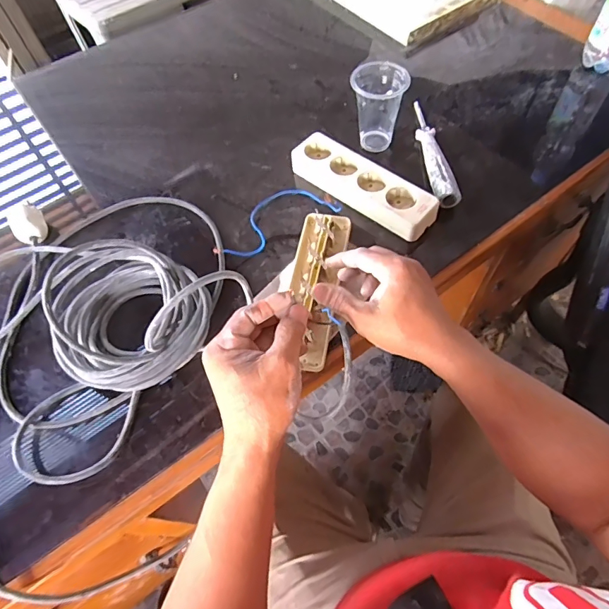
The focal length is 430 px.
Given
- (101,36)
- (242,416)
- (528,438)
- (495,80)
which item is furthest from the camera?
(101,36)

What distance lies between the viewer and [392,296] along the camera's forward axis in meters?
0.385

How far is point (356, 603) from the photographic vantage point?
38.0 cm

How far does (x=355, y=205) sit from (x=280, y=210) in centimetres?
9.7

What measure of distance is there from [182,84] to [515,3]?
0.633 m

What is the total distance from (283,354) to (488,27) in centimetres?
86.9

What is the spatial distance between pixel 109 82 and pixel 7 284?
15.93 inches

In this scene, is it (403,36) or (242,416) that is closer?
(242,416)

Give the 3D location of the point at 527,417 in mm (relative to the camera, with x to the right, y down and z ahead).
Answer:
(198, 100, 366)

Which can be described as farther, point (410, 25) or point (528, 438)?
point (410, 25)

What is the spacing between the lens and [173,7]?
0.909 meters

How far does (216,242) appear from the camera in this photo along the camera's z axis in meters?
0.539

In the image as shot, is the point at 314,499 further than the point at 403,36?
No

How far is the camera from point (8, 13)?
6.244ft

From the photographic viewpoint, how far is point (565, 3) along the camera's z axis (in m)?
0.787

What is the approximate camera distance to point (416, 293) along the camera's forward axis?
38.3cm

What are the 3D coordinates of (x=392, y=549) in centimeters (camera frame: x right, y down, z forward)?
(11.0, 30.5, 52.1)

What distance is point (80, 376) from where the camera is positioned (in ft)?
1.418

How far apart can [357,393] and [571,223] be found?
72.0cm

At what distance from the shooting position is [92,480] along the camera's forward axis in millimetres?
408

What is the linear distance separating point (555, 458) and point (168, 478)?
35.2 cm

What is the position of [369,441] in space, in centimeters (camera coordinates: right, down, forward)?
(17.6, 36.5, 112.5)

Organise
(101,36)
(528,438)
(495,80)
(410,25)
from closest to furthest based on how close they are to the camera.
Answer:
(528,438)
(495,80)
(410,25)
(101,36)
